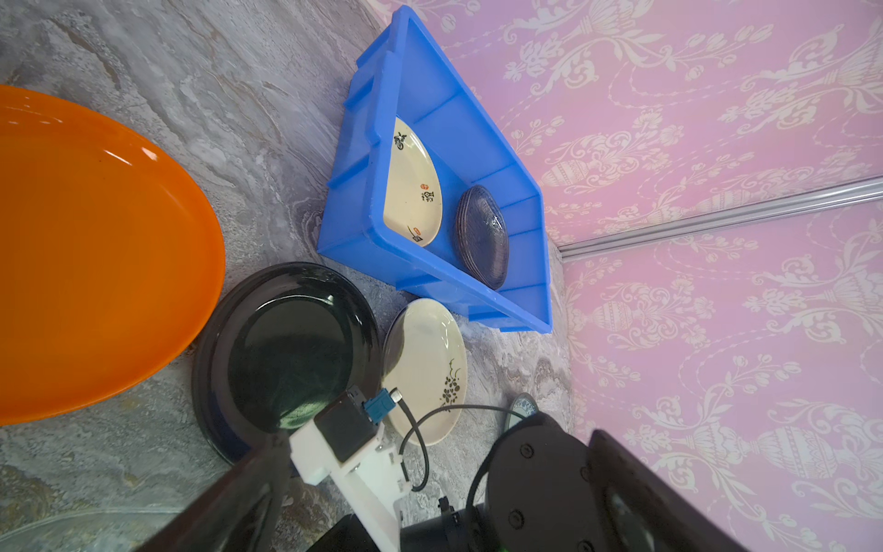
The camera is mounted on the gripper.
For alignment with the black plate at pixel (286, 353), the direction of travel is left.
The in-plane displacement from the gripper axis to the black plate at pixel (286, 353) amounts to 119 millimetres to the left and 75 millimetres down.
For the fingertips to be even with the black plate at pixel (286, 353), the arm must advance 128 millimetres.
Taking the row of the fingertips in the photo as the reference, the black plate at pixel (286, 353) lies above it.
